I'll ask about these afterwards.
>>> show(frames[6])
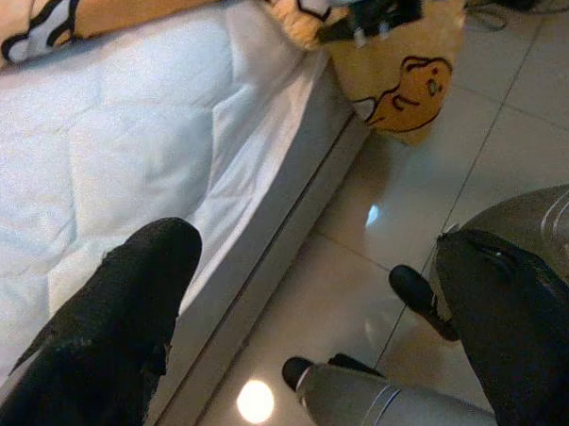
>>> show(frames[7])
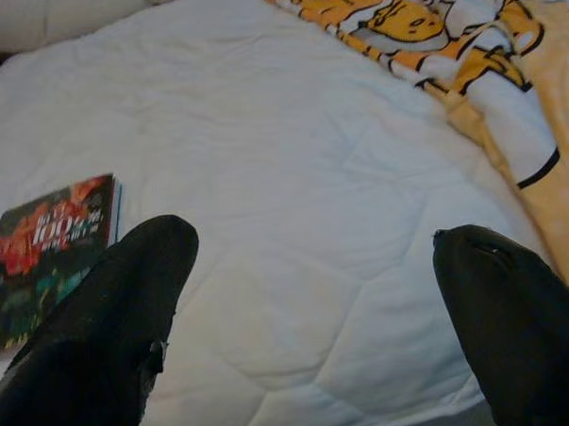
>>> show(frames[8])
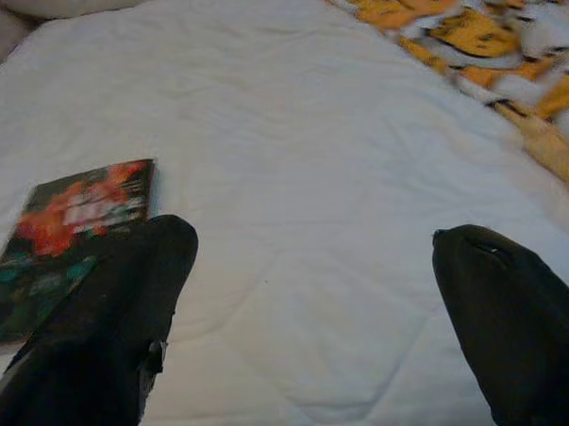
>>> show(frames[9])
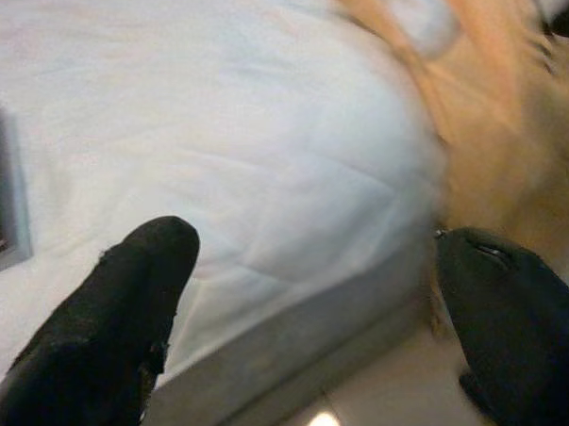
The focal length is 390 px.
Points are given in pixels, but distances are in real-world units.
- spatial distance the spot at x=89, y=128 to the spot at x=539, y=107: 17.1 inches.
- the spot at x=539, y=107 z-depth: 14.4 inches.
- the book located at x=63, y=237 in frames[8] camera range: 14.2 inches.
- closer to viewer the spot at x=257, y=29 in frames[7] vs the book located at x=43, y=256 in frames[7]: The book located at x=43, y=256 in frames[7].
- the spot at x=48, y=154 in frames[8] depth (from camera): 20.0 inches.
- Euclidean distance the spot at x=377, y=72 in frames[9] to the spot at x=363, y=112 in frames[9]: 1.8 inches.
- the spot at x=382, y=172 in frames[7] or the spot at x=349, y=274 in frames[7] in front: The spot at x=349, y=274 in frames[7].
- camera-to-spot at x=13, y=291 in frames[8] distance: 12.8 inches.
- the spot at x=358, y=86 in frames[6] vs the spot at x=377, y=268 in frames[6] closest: The spot at x=358, y=86 in frames[6].
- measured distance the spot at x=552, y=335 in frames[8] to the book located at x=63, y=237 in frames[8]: 15.4 inches.
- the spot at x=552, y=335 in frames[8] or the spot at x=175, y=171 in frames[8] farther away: The spot at x=175, y=171 in frames[8].
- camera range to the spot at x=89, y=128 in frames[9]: 14.9 inches.
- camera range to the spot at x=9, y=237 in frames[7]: 16.4 inches.
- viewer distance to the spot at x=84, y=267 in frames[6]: 11.5 inches.
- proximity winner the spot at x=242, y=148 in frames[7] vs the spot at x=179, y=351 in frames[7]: The spot at x=179, y=351 in frames[7].
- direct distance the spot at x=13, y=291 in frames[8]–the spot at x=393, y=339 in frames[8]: 12.3 inches.
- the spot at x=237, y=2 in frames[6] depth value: 13.8 inches.
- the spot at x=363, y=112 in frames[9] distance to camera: 13.7 inches.
